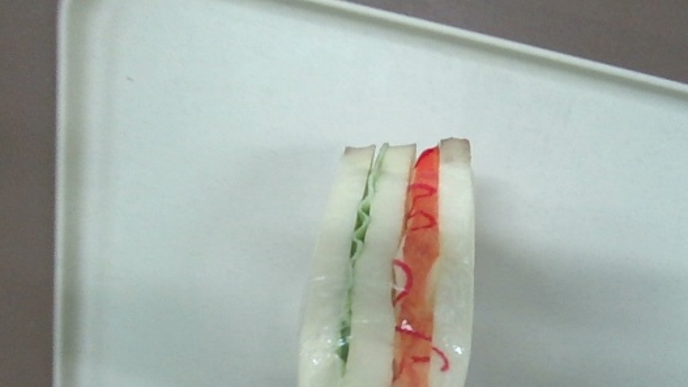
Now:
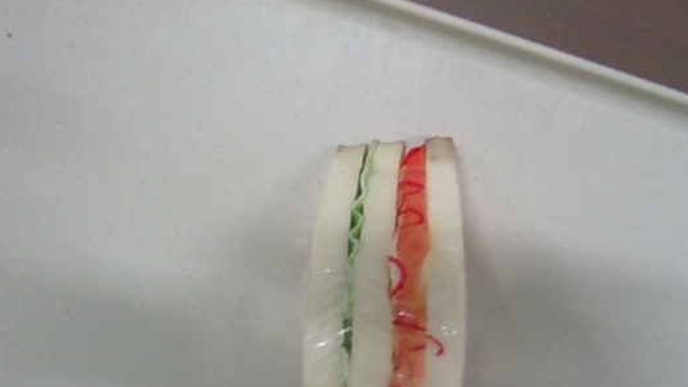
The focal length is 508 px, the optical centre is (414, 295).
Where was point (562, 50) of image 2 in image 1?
[575, 54]
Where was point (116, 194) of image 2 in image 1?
[213, 199]
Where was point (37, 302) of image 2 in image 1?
[151, 293]
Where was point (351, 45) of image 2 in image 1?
[401, 63]
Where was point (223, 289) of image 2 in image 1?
[303, 273]
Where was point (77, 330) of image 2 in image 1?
[183, 314]
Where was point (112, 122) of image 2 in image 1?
[209, 140]
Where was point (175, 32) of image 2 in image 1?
[258, 64]
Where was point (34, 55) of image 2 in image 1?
[148, 92]
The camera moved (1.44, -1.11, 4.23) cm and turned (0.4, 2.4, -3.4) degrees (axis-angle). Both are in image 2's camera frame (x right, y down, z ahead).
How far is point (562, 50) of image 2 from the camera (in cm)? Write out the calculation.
Same point in image 1: (575, 54)
Lens distortion: small
With the camera's turn undone = (575, 54) rotated by (-0.4, -2.4, 3.4) degrees = (565, 71)
Parallax in y = 71 - 50 = 21 px
Pixels from centre = 71 - 295 = -224 px
Depth = (focal length × move down - pixels from centre × move ahead) / parallax = (508 × (-1.11) - (-224) × 4.23) / 21 = (-563.88 - (-947.52)) / 21 = 383.64 / 21 = 18.3 cm
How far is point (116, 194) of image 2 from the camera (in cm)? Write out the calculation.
Same point in image 1: (213, 199)
Lens distortion: small
With the camera's turn undone = (213, 199) rotated by (-0.4, -2.4, 3.4) degrees = (194, 188)
Parallax in x = 194 - 116 = 78 px
Pixels from centre = 194 - 414 = -220 px
Depth = (focal length × move right - pixels from centre × move ahead) / parallax = (508 × 1.44 - (-220) × 4.23) / 78 = (731.52 - (-930.6)) / 78 = 1662.12 / 78 = 21.3 cm
